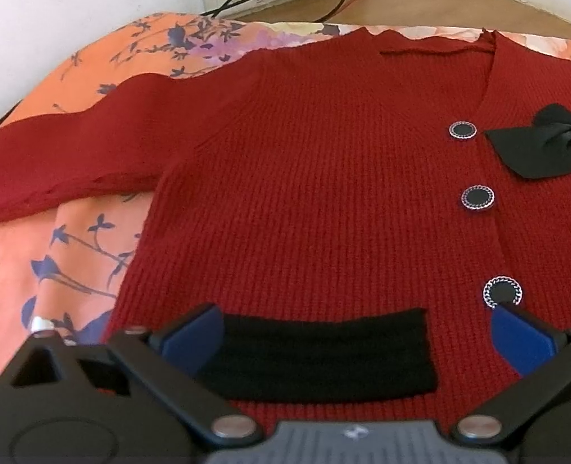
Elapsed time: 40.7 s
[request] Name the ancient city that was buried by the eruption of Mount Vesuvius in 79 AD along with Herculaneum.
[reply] The city was Pompeii.
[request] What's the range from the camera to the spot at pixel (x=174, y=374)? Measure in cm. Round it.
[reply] approximately 8 cm
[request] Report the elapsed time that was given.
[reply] The elapsed time is 40.7 s.
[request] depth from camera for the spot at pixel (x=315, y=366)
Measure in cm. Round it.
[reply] approximately 20 cm
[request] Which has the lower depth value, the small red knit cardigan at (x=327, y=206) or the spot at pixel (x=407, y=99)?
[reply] the small red knit cardigan at (x=327, y=206)
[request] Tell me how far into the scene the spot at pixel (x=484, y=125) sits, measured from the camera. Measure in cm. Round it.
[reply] approximately 31 cm
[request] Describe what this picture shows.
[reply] A red cardigan with black trim and round buttons lies spread out on an orange floral cloth, with a gripper with blue fingertips in the foreground.
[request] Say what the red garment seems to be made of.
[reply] It seems to be made of a finely ribbed knit fabric.
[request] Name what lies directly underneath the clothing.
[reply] A floral-patterned cloth
